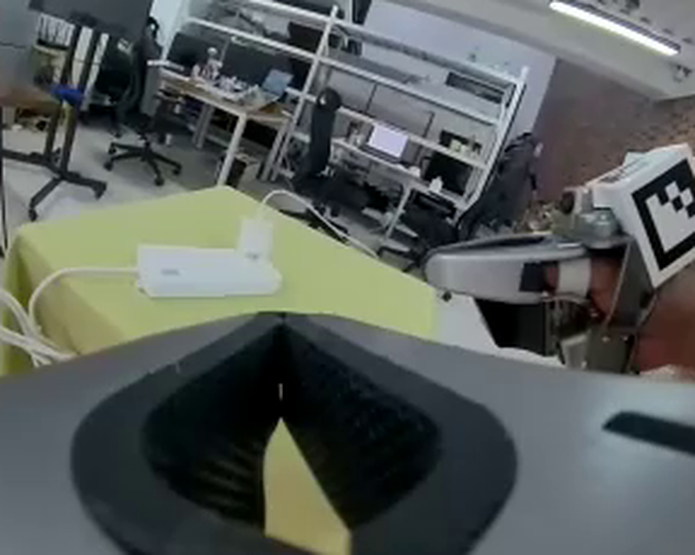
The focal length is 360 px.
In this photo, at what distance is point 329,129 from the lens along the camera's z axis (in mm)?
2592

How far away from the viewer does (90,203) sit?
1746 millimetres

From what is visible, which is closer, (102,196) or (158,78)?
(102,196)

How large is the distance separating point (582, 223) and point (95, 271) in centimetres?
51.4

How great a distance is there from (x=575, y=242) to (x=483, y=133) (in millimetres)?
4594

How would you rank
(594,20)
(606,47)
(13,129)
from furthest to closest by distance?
(606,47) → (594,20) → (13,129)

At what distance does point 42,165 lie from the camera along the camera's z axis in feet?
5.383

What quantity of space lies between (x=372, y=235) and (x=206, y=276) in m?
2.942

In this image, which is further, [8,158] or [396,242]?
[396,242]

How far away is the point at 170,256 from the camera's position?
19.15 inches

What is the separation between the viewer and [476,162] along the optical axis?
10.740 ft

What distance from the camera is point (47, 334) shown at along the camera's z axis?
43.9cm

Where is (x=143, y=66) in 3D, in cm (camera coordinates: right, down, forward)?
(-143.8, -142.8, 199.4)

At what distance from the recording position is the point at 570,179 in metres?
5.320

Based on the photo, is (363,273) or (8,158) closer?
(363,273)

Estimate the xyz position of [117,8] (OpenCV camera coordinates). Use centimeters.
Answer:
(-99.1, -111.2, 106.5)

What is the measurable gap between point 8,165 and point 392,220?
2.951m

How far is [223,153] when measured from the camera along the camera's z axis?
12.290 feet

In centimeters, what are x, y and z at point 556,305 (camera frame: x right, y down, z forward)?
(14.7, 2.6, 26.0)

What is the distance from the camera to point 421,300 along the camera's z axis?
818 mm

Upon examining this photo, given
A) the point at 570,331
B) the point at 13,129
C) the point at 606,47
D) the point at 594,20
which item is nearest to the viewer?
the point at 570,331

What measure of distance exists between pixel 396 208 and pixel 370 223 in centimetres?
45.7

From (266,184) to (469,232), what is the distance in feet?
6.283
